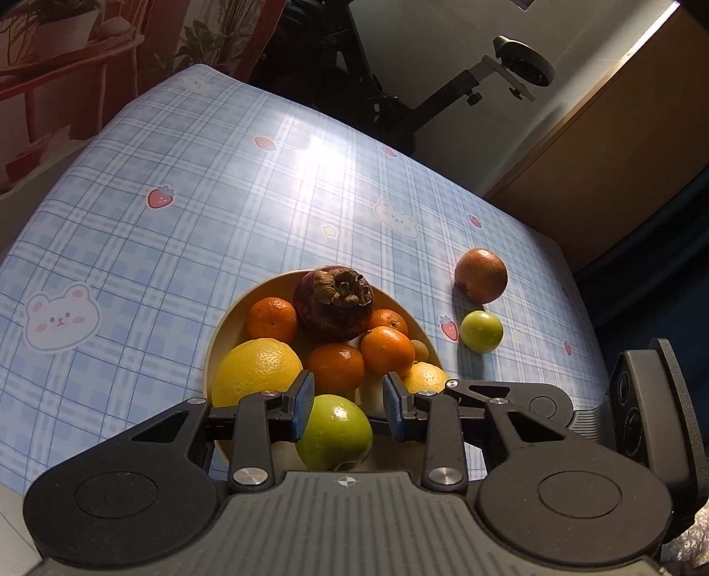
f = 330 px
Imagine showing someone this image flipped left-to-right; which object would they see farther right, the mangosteen or the green fruit at column 481, row 328?
A. the green fruit B. the mangosteen
B.
If a tool must reach the mangosteen from the side not facing the green fruit at column 481, row 328, is that left or right, from the camera's view?
A. left B. right
A.
Suppose you list the objects from nearest to farthest relative to the camera. Is the mangosteen listed later than the green fruit at column 481, row 328?
A. yes B. no
B.
Dragging both straight at the camera, does the mangosteen reach it after the green fruit at column 481, row 328?
A. no B. yes
A.
